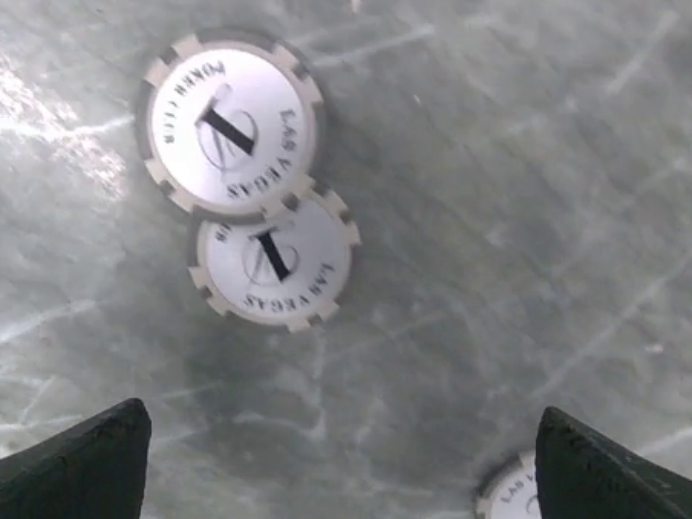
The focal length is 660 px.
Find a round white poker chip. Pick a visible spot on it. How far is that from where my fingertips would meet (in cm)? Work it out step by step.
Where the fingertips would meet: pixel (341, 415), depth ≈ 14.9 cm
Round white poker chip: pixel (233, 107), depth ≈ 14.0 cm
Ahead = object depth - fingertip depth = 14.0 - 14.9 = -0.9 cm
Right of the fingertips ≈ -2.3 cm
Down from the fingertips ≈ -6.6 cm
Distance = √(ahead² + right² + down²) = √((-0.9)² + (-2.3)² + (-6.6)²) = 7.0 cm
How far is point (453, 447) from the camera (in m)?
0.185
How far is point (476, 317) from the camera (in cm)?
16.8
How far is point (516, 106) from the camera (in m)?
0.146
